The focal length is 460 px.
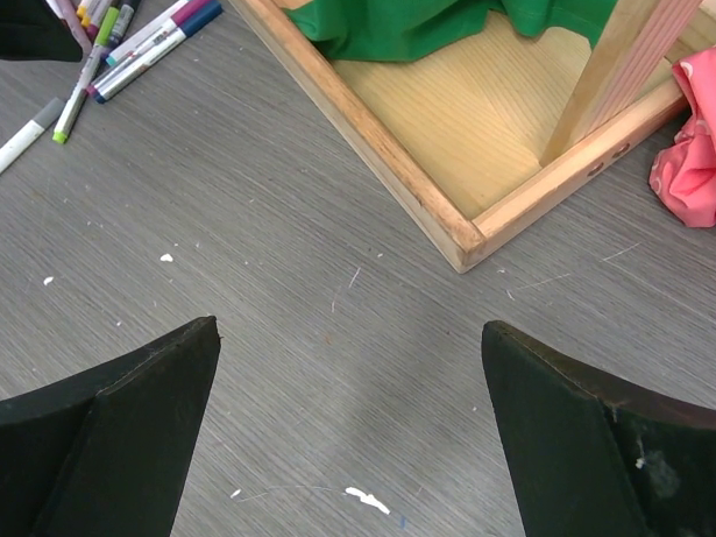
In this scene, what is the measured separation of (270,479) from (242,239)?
6.93 inches

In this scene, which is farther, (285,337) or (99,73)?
(99,73)

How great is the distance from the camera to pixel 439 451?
0.976 ft

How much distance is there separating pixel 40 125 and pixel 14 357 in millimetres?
208

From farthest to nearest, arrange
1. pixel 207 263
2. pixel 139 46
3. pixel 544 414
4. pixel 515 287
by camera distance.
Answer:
1. pixel 139 46
2. pixel 207 263
3. pixel 515 287
4. pixel 544 414

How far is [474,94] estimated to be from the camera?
1.158 ft

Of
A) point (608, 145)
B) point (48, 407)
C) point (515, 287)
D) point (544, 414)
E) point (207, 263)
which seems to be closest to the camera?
point (48, 407)

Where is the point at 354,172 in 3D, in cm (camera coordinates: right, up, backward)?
(-0.3, 7.4, -35.8)

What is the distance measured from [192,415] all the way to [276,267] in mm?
225

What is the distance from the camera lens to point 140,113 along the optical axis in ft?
1.32

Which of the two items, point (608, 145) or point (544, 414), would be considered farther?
point (608, 145)

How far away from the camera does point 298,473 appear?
0.31 meters

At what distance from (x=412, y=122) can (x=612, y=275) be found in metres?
0.18

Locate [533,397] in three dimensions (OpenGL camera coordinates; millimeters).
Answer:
(41, -30, -107)

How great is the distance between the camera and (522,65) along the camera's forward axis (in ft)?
1.16

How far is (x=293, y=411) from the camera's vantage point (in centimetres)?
31.8

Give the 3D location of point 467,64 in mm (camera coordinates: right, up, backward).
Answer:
(86, 161, -361)

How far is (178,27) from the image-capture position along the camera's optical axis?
408 mm

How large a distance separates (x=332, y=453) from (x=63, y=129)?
14.26 inches

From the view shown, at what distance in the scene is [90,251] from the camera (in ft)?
1.23

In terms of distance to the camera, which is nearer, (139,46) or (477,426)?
(477,426)

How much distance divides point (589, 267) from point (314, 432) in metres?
0.22

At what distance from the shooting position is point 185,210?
1.218 feet
